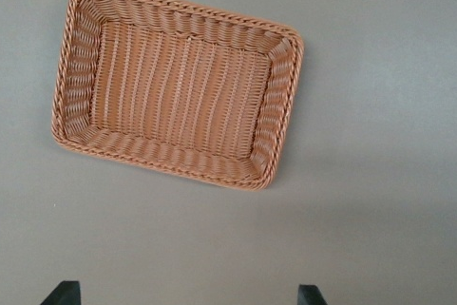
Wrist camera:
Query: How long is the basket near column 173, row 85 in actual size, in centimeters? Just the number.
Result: 34.5
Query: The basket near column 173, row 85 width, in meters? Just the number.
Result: 0.244
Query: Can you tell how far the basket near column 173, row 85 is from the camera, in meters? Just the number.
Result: 0.592
